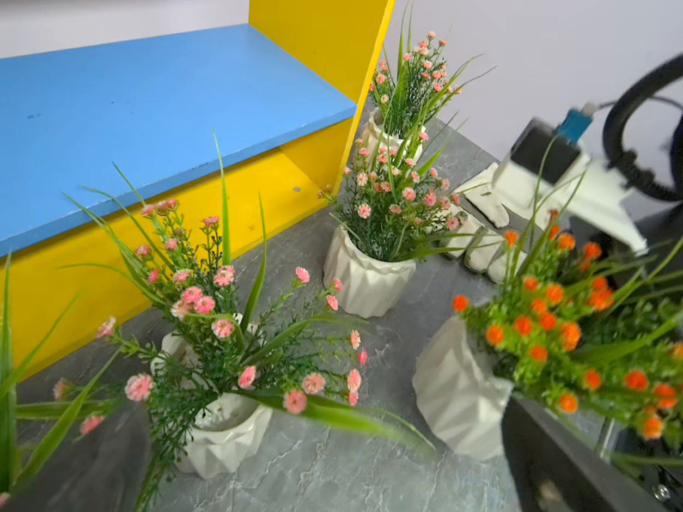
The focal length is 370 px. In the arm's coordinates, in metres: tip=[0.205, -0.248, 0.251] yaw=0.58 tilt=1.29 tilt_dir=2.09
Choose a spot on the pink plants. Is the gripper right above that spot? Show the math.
Pink plants: pixel (222, 347)
Spot straight below the gripper: (274, 505)
Offset right in the image ~ -0.035 m
Offset up in the image ~ 0.069 m
Image right, in the arm's axes = (cos(yaw), sin(yaw)) = (cos(0.58), sin(0.58)) = (0.836, 0.548)
Image up, in the arm's axes = (-sin(yaw), cos(yaw)) = (-0.548, 0.836)
Move = offset right * image right + offset up * image up = -0.035 * (0.836, 0.548) + 0.069 * (-0.548, 0.836) = (-0.067, 0.039) m
Target = tip + move = (0.205, -0.248) + (-0.067, 0.039) = (0.138, -0.209) m
Length of the move = sqrt((-0.067)**2 + 0.039**2) = 0.078 m
Lined up (within 0.02 m)? 0.078 >= 0.02, so no
